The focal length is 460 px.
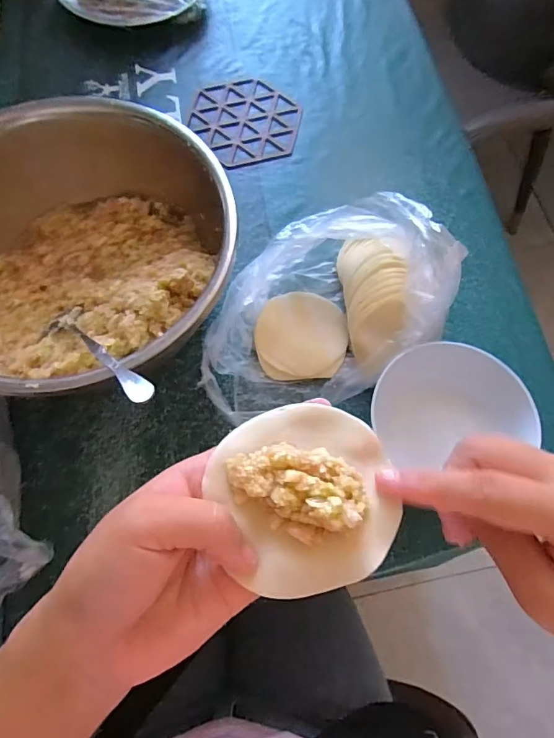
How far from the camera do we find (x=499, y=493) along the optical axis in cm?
17.7

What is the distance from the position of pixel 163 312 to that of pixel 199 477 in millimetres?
176

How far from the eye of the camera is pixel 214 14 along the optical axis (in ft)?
1.966

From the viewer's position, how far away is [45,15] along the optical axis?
0.567 metres

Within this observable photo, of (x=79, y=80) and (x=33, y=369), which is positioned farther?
(x=79, y=80)

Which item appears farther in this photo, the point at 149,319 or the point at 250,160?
the point at 250,160

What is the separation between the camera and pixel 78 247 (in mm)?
434

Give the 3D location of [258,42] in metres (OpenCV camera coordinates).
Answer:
(-0.023, -0.405, 0.575)

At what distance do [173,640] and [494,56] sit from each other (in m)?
1.250

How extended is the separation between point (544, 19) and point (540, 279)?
692 mm

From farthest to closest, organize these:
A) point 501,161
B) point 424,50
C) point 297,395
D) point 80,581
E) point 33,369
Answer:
point 501,161 > point 424,50 > point 297,395 > point 33,369 > point 80,581

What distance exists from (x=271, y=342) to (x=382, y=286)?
0.107 m

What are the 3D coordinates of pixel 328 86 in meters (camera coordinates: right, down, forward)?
(0.062, -0.341, 0.561)

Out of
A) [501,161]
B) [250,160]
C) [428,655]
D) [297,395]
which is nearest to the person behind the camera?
[297,395]

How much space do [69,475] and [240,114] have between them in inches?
16.95

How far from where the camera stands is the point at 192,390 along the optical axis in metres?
0.407

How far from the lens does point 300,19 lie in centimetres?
59.7

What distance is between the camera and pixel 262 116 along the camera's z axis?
53.5 centimetres

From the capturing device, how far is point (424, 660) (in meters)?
1.021

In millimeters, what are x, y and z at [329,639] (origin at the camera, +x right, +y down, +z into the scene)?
(58, 295, 506)

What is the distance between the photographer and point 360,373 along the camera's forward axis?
1.292 feet

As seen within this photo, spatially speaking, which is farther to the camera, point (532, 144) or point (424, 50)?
point (532, 144)

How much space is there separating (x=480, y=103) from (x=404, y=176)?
76.8 cm
